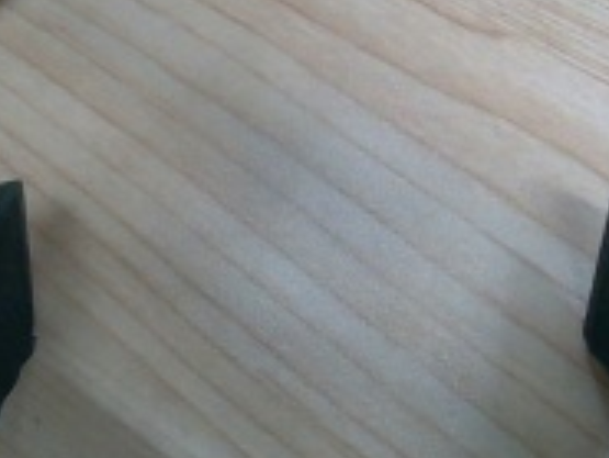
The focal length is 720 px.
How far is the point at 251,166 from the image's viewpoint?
113 mm

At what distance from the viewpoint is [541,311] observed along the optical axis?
0.107 m

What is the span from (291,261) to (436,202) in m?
0.025

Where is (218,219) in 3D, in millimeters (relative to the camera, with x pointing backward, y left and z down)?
(-109, 13, -2)

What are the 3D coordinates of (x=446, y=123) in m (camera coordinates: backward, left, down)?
(-0.119, -0.023, -0.017)

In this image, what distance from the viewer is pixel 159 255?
0.106 meters

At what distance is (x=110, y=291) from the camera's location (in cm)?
10.2

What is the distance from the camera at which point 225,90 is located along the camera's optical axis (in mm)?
119

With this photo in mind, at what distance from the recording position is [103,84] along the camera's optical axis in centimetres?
11.8

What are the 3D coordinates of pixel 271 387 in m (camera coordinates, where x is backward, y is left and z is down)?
(-0.099, 0.005, 0.021)

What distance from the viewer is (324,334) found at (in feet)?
0.336

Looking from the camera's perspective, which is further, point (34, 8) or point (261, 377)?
point (34, 8)

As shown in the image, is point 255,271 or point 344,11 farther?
point 344,11

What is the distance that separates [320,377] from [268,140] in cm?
3.9

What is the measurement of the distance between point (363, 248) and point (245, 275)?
0.72 inches

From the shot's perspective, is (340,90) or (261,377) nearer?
(261,377)

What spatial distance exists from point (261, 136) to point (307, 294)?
0.091 feet

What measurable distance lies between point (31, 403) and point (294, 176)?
51mm

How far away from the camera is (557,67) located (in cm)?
12.6

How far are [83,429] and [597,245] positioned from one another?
3.11 inches

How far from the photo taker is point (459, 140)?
118 mm
